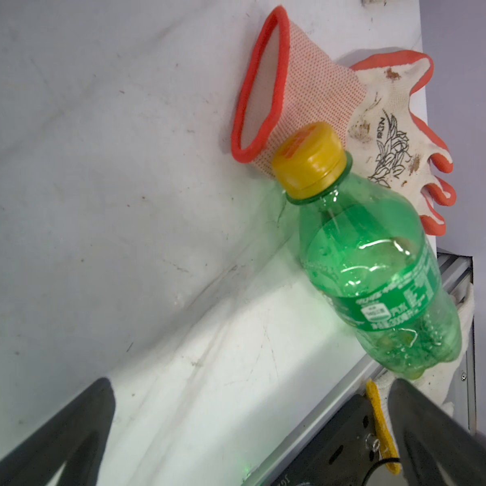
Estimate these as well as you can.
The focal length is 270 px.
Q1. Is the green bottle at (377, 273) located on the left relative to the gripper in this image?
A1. no

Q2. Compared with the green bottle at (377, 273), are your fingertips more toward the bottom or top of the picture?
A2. bottom

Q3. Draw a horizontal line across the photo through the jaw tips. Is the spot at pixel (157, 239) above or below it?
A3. above

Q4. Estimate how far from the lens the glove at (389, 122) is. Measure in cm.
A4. 17.7 centimeters

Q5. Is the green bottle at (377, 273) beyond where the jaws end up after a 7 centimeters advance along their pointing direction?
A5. no

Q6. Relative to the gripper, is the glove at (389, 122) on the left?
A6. no

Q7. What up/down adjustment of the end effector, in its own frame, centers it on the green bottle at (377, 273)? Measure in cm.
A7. 2.4 centimeters up

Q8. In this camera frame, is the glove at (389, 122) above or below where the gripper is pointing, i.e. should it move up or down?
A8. up

